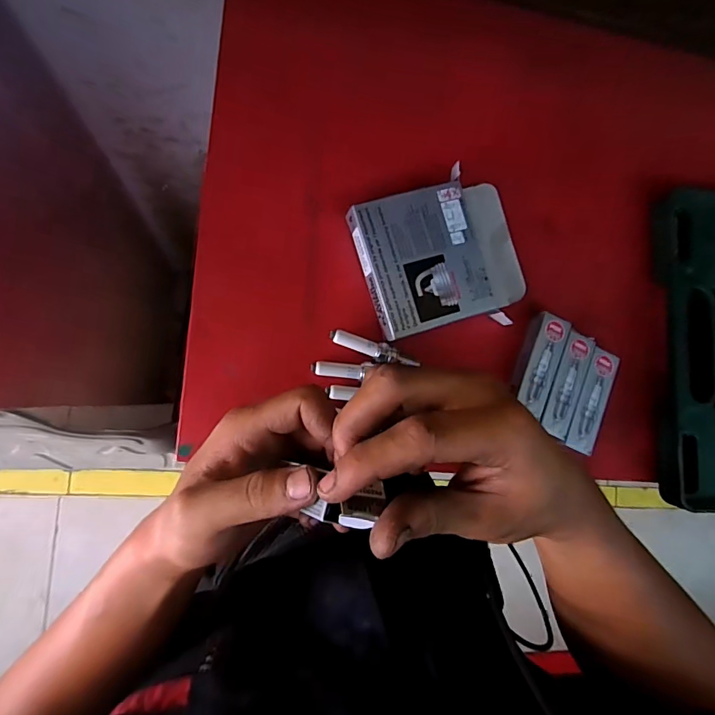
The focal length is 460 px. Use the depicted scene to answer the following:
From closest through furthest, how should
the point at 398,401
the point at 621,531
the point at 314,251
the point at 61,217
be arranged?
the point at 398,401, the point at 621,531, the point at 314,251, the point at 61,217

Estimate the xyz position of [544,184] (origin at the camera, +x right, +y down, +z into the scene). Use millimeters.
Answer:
(162, -149, 400)

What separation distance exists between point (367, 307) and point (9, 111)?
1.508 ft

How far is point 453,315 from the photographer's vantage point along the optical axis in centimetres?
34.9

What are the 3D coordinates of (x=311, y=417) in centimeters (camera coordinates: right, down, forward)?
(-2.4, 3.1, 24.1)

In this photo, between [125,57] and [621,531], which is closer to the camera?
[621,531]

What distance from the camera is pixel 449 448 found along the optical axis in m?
0.19

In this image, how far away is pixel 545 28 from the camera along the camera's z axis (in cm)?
42.9

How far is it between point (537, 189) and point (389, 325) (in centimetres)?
19.0

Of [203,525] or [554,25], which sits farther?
[554,25]

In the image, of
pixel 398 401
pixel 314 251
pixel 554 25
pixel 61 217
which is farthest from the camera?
pixel 61 217

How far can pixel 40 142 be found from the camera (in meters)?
0.56

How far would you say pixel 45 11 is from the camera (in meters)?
0.48

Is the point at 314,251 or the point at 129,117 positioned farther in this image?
the point at 129,117

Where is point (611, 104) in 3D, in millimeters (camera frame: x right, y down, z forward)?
(221, -220, 403)

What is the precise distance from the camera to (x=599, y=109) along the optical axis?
40.5 centimetres

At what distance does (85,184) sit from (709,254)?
2.533 feet

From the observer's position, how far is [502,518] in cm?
21.8

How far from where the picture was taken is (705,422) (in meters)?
0.38

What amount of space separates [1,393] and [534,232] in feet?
1.90

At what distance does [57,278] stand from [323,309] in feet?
1.54

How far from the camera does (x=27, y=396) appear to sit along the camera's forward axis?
572mm

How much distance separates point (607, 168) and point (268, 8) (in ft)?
1.01
